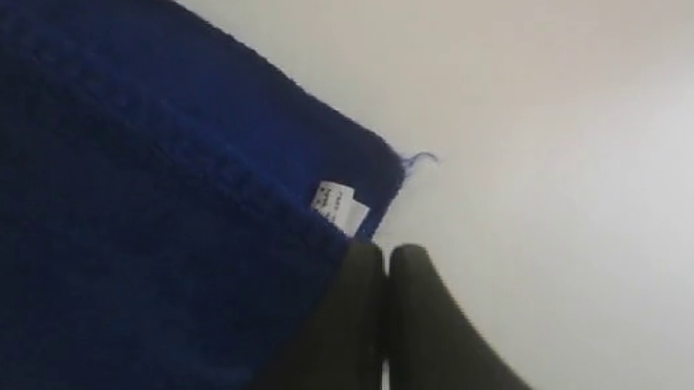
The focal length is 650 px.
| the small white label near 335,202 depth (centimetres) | 23 |
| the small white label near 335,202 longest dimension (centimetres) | 2 |
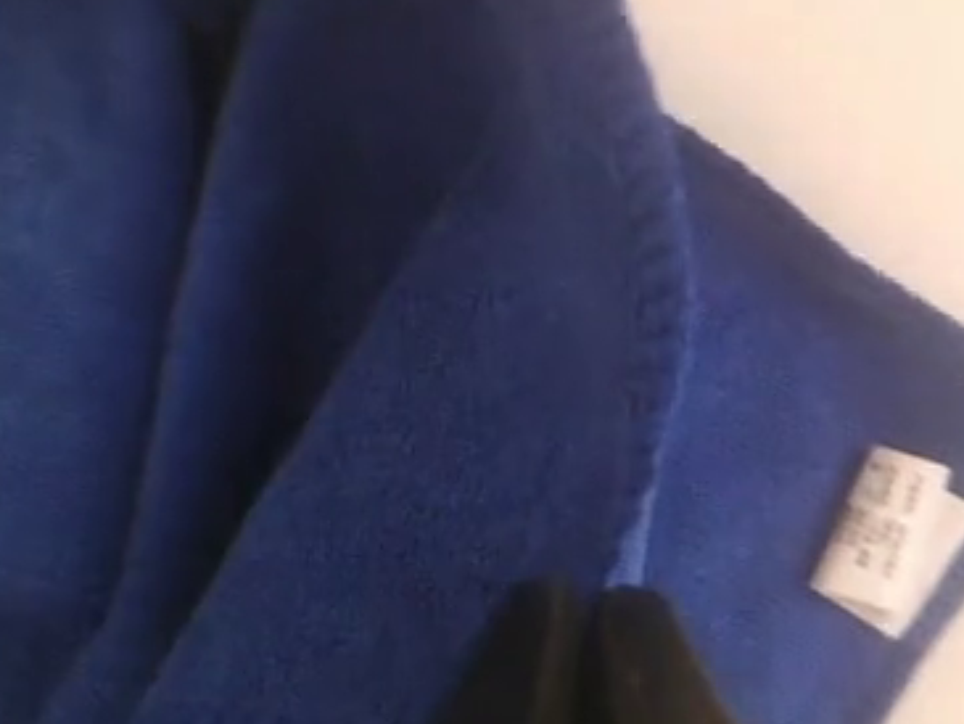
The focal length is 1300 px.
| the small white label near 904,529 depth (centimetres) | 21 |
